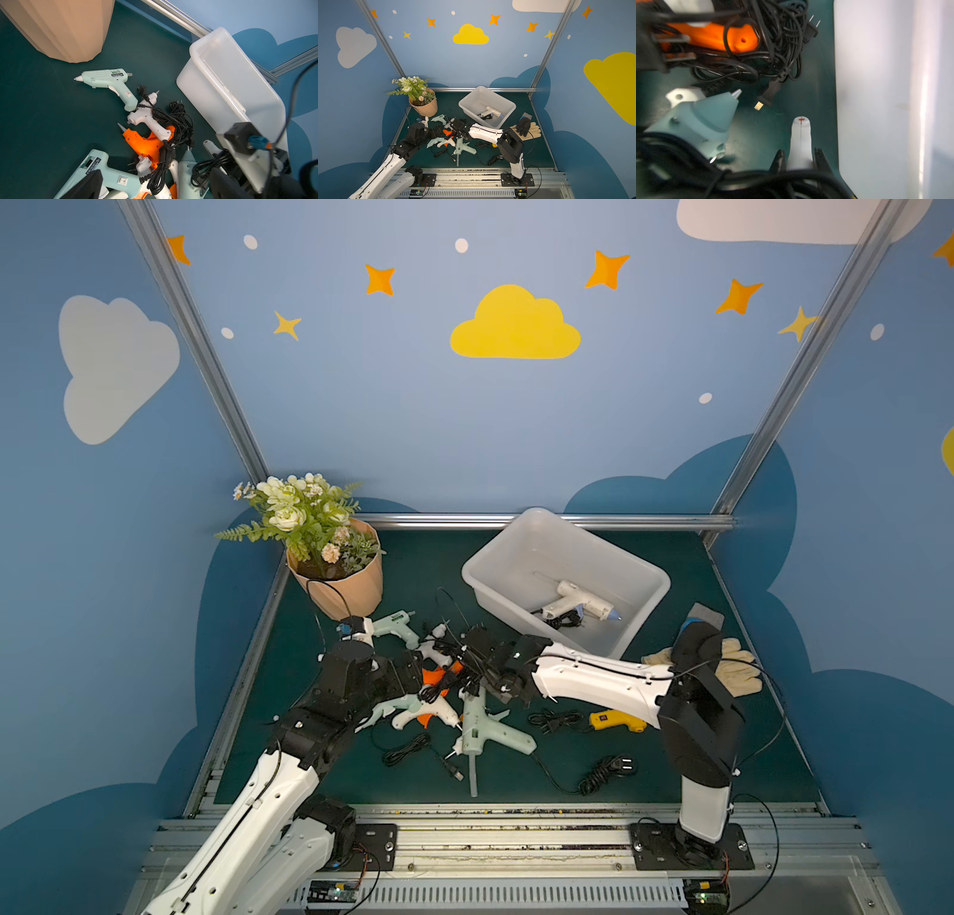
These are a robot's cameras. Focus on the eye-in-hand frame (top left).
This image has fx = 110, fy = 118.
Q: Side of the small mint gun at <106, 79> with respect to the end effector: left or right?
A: left
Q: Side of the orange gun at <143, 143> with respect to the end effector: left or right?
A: left
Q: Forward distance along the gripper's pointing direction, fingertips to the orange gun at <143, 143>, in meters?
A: 0.117
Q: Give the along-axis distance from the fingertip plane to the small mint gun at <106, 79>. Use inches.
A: 7.2
